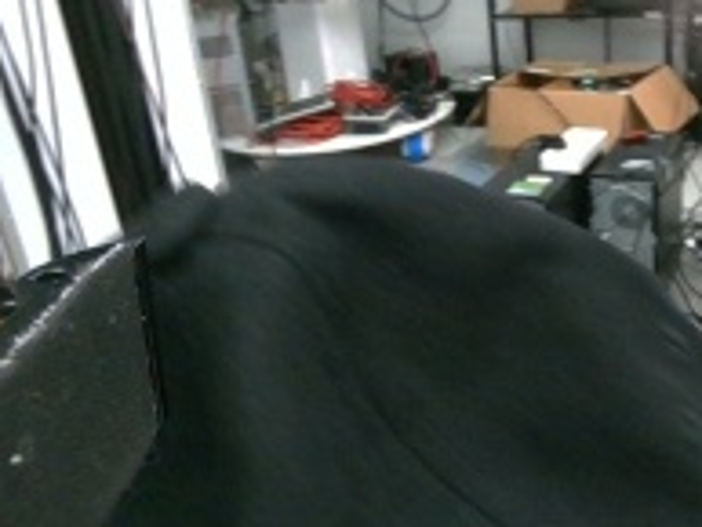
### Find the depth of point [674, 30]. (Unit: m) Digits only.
2.72

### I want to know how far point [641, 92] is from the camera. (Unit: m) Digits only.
2.41

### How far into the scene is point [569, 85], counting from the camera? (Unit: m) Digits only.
2.71

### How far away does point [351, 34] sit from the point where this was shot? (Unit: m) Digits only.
3.24

